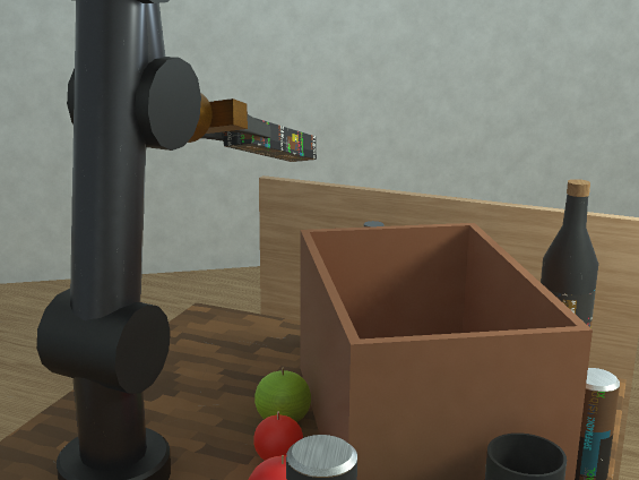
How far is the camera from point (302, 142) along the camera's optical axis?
1.281 meters

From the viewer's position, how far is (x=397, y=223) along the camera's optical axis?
64.29 inches

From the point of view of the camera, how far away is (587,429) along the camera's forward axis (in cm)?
97.3

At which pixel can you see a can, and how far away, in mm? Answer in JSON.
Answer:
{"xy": [596, 428], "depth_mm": 970}

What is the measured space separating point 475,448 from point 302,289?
38.7 cm

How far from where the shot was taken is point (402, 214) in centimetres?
162.4

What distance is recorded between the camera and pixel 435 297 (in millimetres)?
1267

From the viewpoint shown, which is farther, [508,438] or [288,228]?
[288,228]

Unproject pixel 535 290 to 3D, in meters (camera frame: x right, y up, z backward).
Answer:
(0.258, -0.060, -1.010)

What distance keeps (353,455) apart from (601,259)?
100.7 centimetres

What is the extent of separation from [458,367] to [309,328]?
1.050 feet

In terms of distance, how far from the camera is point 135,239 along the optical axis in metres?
0.912

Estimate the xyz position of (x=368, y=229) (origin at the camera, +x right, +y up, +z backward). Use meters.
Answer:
(0.070, 0.015, -1.216)

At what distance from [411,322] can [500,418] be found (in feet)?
1.221

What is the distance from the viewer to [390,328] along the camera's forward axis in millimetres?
1272

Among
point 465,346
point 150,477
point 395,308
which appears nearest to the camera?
point 465,346

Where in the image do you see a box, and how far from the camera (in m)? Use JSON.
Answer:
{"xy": [276, 144], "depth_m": 1.206}

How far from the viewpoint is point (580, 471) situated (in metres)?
0.992
